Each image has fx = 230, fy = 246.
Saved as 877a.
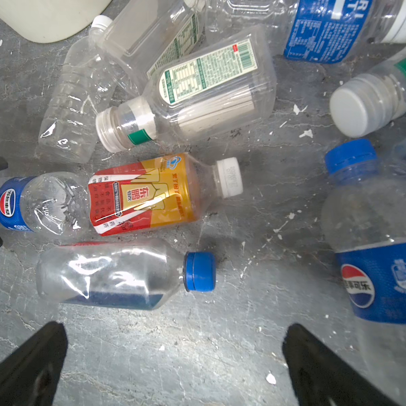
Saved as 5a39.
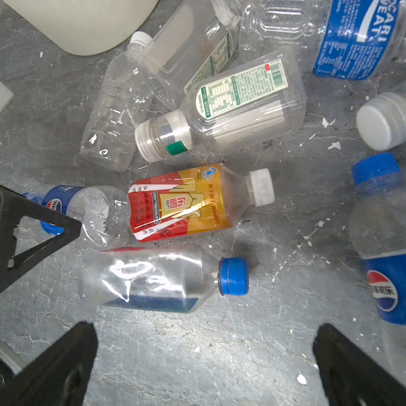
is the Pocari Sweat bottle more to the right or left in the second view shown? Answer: Right
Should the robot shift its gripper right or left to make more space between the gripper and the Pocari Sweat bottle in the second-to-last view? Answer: Right
